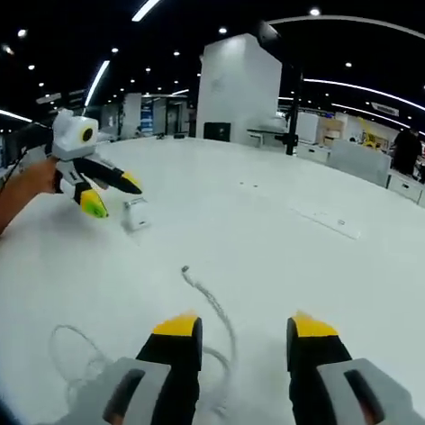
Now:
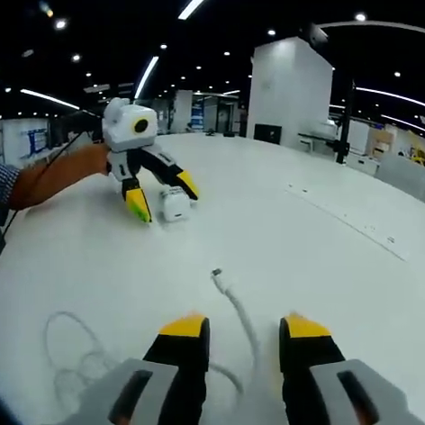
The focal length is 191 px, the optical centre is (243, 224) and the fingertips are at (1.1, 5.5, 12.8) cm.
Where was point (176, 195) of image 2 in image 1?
[137, 204]
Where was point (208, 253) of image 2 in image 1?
[174, 253]
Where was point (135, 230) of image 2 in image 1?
[103, 242]
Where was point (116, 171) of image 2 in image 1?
[68, 177]
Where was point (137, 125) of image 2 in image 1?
[85, 134]
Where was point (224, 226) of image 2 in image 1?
[185, 227]
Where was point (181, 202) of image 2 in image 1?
[143, 210]
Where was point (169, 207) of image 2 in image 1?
[133, 216]
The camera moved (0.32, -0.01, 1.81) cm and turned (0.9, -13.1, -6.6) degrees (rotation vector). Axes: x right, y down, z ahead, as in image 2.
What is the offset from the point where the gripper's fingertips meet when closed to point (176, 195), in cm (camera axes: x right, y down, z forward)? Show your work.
Match in image 1: (137, 204)
Lens distortion: too large to triangulate
Estimated depth ~ 22.4 cm
Right of the camera ~ -8.4 cm
Down from the camera ~ -3.5 cm
From the fingertips = (right, down, depth) - fingertips = (-8.4, -3.5, 22.4) - (1.1, 5.5, 12.8) = (-9.5, -9.0, 9.6) cm
Is that point where the fingertips would close? no
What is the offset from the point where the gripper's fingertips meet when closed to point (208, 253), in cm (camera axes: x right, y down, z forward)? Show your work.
Match in image 1: (174, 253)
Lens distortion: small
With the camera's turn undone = (174, 253) rotated by (-0.9, 13.1, 6.6) degrees = (217, 249)
Parallax in x = 217 - 208 = 9 px, too small to triangulate
Estimated depth ~ 18.9 cm
Right of the camera = (x - centre x) * depth / focal length = (208 - 243) * 18.9 / 191 = -3.5 cm
Down from the camera = (y - centre y) * depth / focal length = (253 - 224) * 18.9 / 191 = 2.9 cm
From the fingertips = (right, down, depth) - fingertips = (-3.5, 2.9, 18.9) - (1.1, 5.5, 12.8) = (-4.6, -2.6, 6.1) cm
Is that point where the fingertips would close? no
